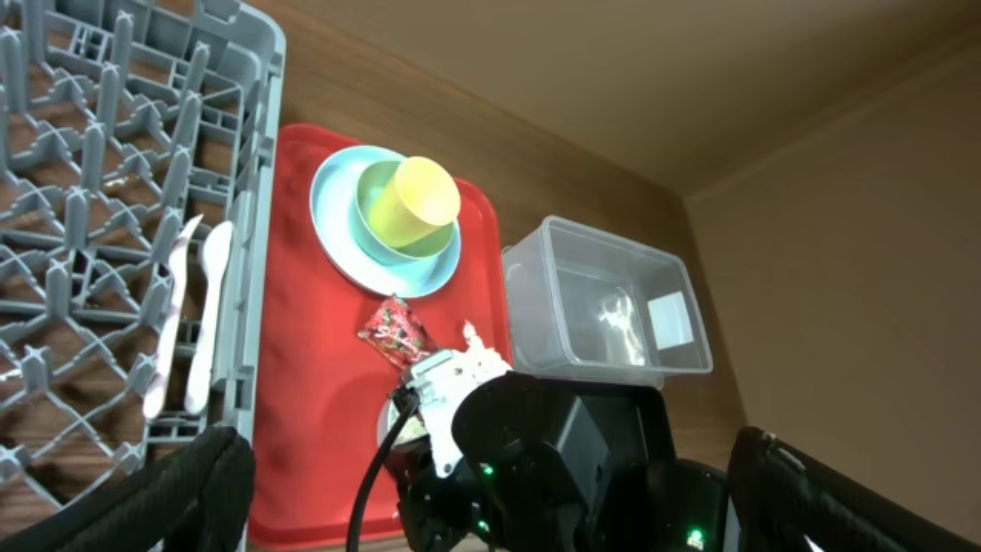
How wide must the gripper open to fit around the yellow cup? (Unit: centimetres) Leave out the unit.
Answer:
6.7
Between the white plastic utensil seen at [216, 247] and the yellow cup, which is at greater depth?
Answer:
yellow cup
